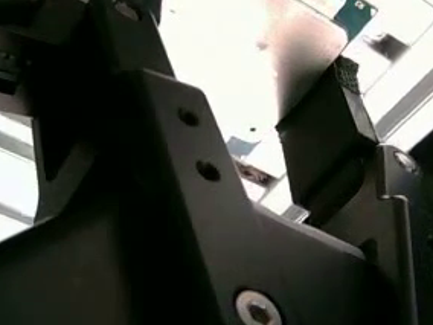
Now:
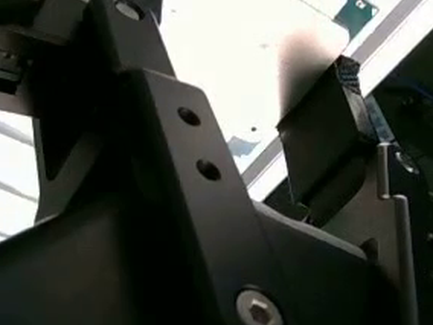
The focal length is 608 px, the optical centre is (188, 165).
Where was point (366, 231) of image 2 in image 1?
on the gripper
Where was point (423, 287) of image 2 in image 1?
on the gripper
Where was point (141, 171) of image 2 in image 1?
on the gripper
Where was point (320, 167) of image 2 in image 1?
on the gripper
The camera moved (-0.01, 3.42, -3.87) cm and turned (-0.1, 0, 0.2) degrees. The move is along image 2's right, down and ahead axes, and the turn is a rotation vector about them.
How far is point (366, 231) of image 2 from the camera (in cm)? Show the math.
Match in image 1: it moves with the camera, so can't triangulate
Depth ~ 11.3 cm
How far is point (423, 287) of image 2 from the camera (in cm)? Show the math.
Match in image 1: it moves with the camera, so can't triangulate
Depth ~ 9.1 cm
